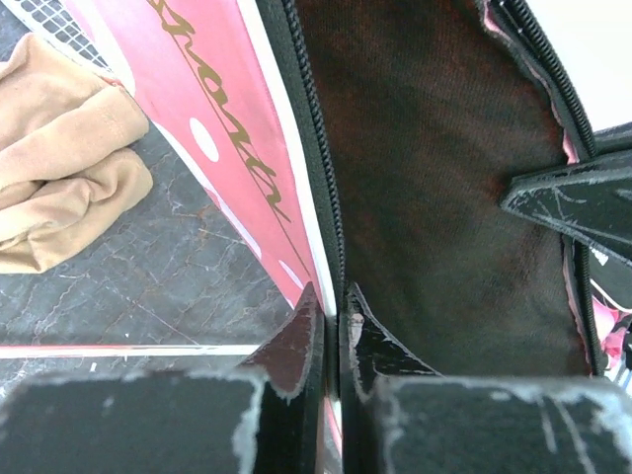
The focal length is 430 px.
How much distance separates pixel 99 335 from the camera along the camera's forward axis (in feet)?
0.95

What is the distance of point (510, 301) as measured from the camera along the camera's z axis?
186 mm

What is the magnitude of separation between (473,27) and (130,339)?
27.9cm

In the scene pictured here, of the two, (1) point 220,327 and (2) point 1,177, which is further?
(1) point 220,327

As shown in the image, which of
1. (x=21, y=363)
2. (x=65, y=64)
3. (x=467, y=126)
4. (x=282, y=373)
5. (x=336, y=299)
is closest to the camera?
(x=282, y=373)

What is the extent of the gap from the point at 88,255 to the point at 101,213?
32 millimetres

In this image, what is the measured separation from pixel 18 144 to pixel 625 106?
64.4cm

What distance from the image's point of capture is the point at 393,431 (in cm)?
3.1

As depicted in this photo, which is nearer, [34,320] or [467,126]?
[467,126]

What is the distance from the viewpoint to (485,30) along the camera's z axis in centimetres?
12.0

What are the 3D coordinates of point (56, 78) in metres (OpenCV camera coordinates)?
(-0.174, -0.107, 0.295)

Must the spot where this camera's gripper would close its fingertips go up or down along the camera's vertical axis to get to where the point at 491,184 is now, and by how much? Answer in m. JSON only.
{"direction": "up", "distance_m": 0.039}

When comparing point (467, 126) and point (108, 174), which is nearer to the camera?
point (467, 126)

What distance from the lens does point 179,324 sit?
0.31 meters

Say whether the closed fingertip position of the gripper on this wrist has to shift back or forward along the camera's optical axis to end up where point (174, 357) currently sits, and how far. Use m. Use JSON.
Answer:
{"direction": "forward", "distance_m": 0.159}

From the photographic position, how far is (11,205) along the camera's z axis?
0.822 ft

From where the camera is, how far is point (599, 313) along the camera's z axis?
1.668 feet

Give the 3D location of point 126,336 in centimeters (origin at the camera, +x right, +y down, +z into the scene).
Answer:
(-12.9, 6.8, 29.8)

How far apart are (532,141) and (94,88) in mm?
289

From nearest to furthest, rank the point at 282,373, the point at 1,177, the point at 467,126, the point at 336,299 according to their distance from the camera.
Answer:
the point at 282,373, the point at 336,299, the point at 467,126, the point at 1,177

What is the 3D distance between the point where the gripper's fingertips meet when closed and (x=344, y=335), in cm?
5.3

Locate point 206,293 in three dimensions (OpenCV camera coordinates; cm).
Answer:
(-8.2, 4.3, 32.8)

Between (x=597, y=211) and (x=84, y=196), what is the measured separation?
27.6cm

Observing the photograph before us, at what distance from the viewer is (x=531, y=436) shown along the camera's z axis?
0.03m

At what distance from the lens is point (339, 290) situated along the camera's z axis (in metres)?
0.11

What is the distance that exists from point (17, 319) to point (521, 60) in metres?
0.31

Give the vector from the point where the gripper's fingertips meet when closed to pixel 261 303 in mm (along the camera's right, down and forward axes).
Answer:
(-50, 34, 196)
